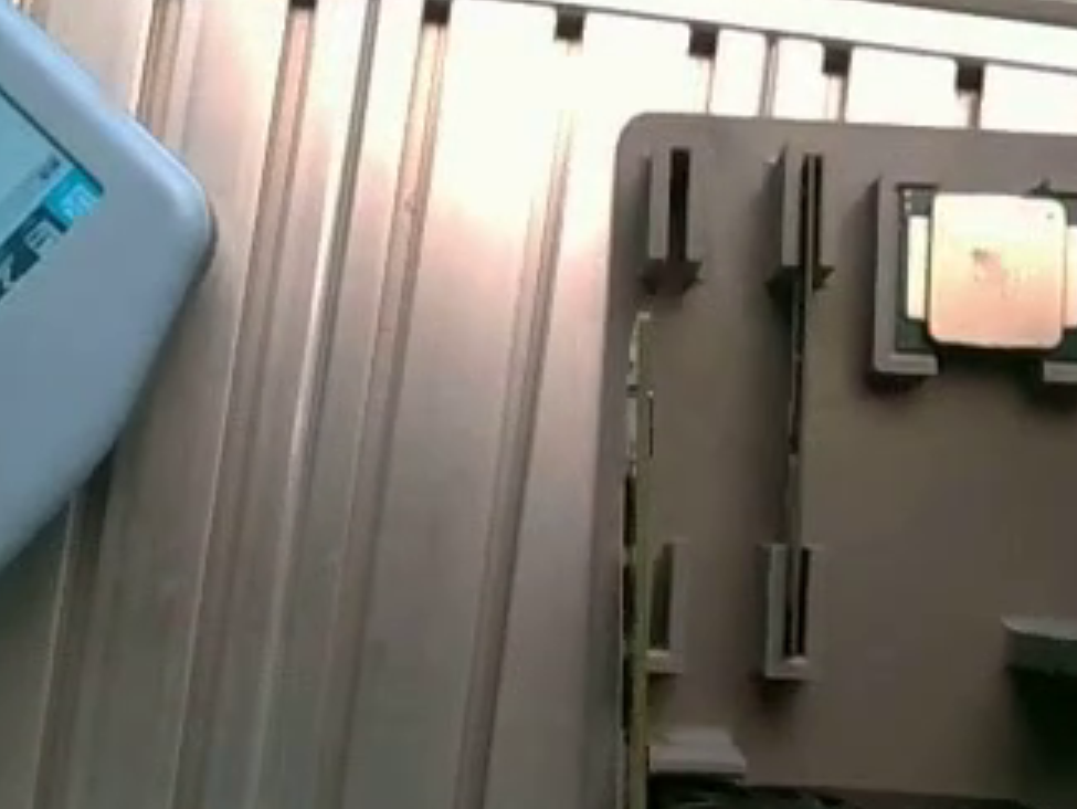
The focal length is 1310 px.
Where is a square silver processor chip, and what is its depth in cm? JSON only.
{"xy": [992, 256], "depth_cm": 35.9}
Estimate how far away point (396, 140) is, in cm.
38.4
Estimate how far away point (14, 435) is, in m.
0.338
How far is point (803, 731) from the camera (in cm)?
36.1
